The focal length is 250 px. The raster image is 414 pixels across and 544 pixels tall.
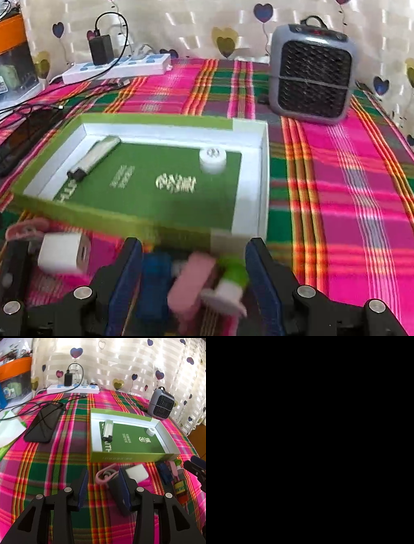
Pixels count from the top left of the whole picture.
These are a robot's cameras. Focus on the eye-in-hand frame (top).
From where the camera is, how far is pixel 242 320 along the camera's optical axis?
0.483 ft

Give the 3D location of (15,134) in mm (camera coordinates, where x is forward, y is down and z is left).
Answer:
(325, -61, 316)

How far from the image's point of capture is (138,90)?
1.367 ft

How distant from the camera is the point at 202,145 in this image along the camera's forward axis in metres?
0.286

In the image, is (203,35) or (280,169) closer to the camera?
(280,169)

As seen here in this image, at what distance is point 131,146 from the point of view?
11.49 inches

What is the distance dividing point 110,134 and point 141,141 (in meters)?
0.041

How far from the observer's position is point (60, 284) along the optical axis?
0.162m

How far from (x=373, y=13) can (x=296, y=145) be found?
390 mm

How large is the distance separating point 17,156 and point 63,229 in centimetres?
17.7

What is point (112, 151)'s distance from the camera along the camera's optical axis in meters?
0.284

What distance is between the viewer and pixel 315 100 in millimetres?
298

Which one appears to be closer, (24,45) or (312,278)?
(312,278)

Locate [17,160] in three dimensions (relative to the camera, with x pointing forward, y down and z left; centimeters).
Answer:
(28.2, -1.4, 26.8)

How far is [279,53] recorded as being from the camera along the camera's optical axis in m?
0.280

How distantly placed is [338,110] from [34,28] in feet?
2.109
